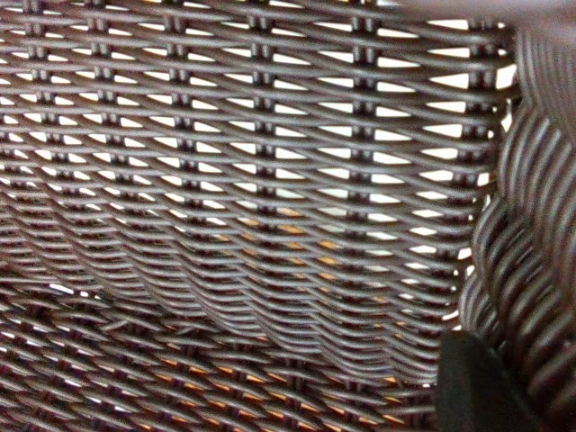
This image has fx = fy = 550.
[request] Along the viewing direction, how far away is the spot at pixel [504, 400]? Roughly is fine. Reply in plain English.
[reply] In camera coordinates, the spot at pixel [504, 400] has a depth of 95 mm.
[request] what depth is the spot at pixel [475, 397] at
Roughly is fine. Reply in plain English.
[reply] Along the camera's viewing axis, the spot at pixel [475, 397] is 95 mm out.
[request] I want to know how far the spot at pixel [496, 383] is from the camera. Roughly is fine. Reply in plain English.
[reply] Relative to the camera, the spot at pixel [496, 383] sits at a depth of 100 mm.
[request] Depth estimate for the spot at pixel [490, 371], please. Roughly is fine. Reply in plain English.
[reply] The image puts the spot at pixel [490, 371] at a depth of 104 mm.
[request] Give the 3D distance separating the spot at pixel [504, 400] and the spot at pixel [496, 383]. Roughly is fine. Reply in plain English.
[reply] The 3D distance between the spot at pixel [504, 400] and the spot at pixel [496, 383] comes to 5 mm.
